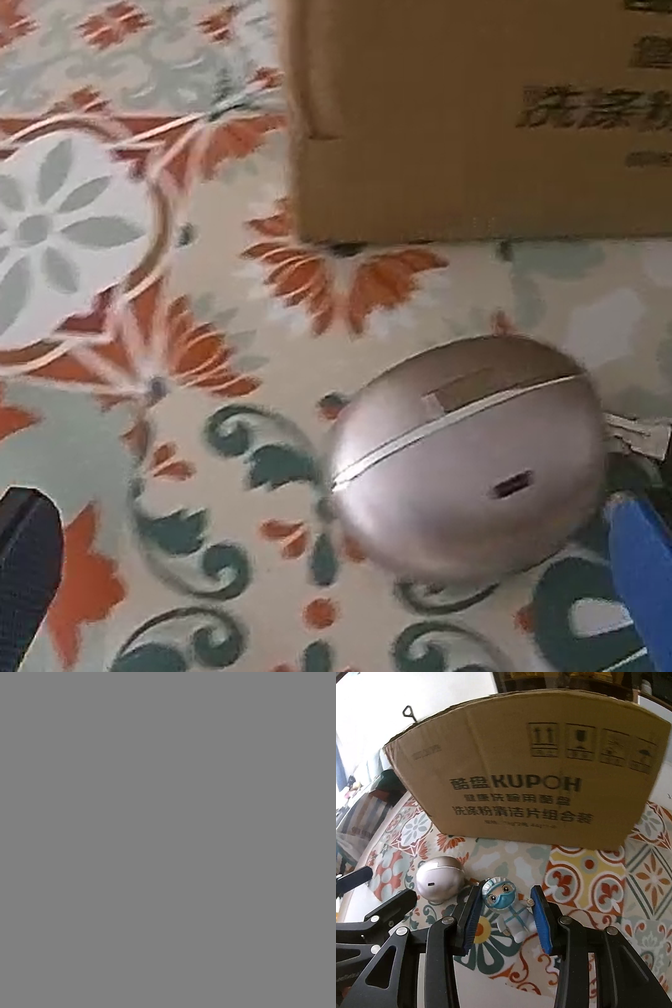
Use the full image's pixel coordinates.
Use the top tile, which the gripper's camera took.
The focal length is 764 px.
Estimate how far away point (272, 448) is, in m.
0.176
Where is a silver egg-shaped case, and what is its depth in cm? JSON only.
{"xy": [464, 471], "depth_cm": 14.4}
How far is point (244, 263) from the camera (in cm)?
20.6
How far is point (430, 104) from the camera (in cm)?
16.1
